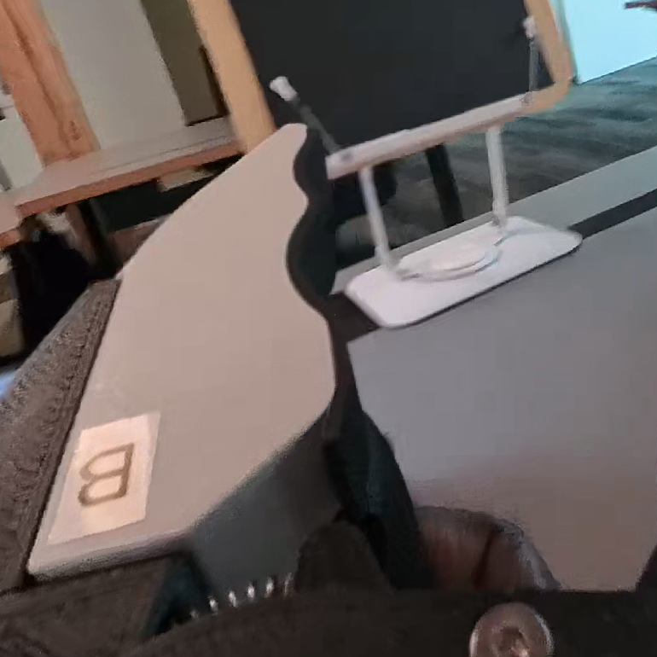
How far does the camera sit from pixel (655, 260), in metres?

0.593 metres

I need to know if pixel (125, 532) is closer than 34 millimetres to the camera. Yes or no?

no

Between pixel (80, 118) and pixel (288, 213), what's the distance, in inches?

113.3 inches

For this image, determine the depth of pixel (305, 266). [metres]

0.097 metres

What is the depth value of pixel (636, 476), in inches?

15.1 inches

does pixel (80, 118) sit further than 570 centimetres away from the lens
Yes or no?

no

